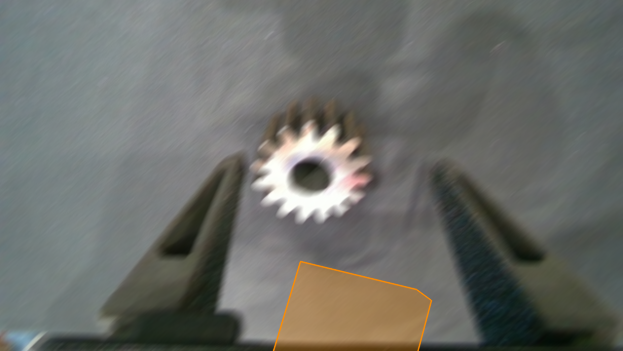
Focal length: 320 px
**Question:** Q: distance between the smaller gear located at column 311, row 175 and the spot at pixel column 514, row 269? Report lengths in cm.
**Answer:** 7 cm

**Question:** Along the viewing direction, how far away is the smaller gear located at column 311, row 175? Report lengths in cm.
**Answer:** 12 cm

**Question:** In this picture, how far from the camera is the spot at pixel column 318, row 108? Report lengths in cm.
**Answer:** 12 cm

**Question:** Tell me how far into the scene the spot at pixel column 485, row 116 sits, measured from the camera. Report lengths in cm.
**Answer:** 12 cm

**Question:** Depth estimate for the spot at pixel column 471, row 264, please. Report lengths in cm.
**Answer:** 9 cm

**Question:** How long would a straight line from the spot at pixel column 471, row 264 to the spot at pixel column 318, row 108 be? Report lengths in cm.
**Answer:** 7 cm

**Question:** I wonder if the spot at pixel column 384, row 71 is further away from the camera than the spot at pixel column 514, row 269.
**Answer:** yes

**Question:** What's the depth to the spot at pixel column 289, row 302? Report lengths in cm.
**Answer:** 20 cm

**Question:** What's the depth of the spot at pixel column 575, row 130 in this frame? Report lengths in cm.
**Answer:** 13 cm

